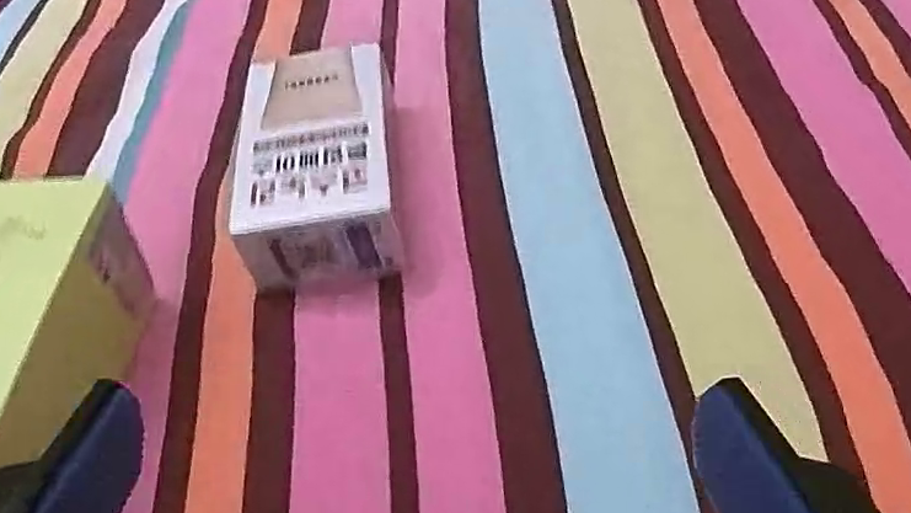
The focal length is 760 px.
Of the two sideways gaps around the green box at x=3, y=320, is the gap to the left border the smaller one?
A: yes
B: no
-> A
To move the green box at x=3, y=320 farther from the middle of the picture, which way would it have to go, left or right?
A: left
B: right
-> A
